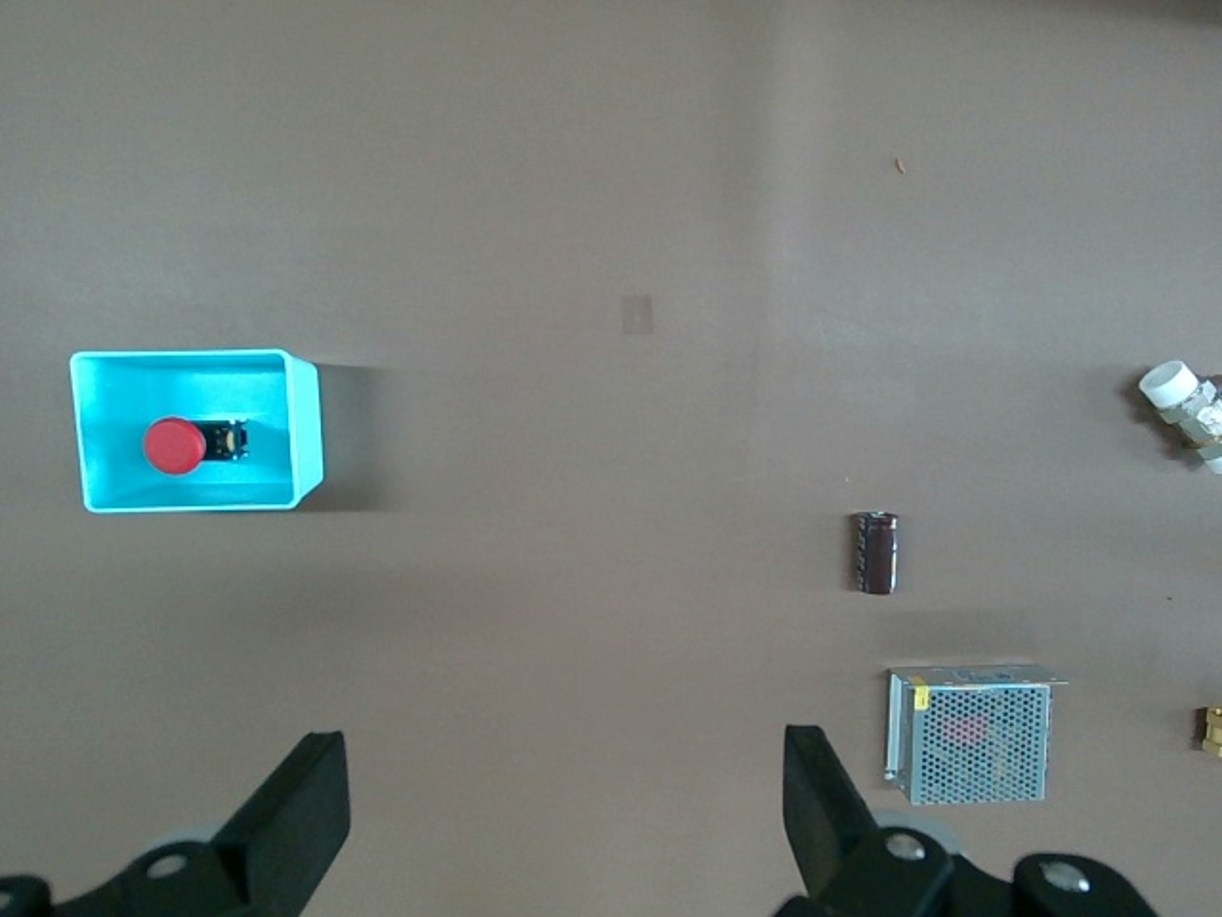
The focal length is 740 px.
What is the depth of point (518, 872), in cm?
61.7
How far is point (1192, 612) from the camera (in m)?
0.613
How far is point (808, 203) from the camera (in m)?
0.564
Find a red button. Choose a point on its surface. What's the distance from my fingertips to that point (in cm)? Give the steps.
Where the fingertips would meet: pixel (570, 746), depth ≈ 16.4 cm
Red button: pixel (176, 444), depth ≈ 48.9 cm
Ahead = object depth - fingertip depth = 48.9 - 16.4 = 32.5 cm
Right of the fingertips ≈ -28.3 cm
Down from the fingertips ≈ -7.7 cm
Straight-line distance = sqrt(ahead^2 + right^2 + down^2) = sqrt(32.5^2 + (-28.3)^2 + (-7.7)^2) = 43.8 cm
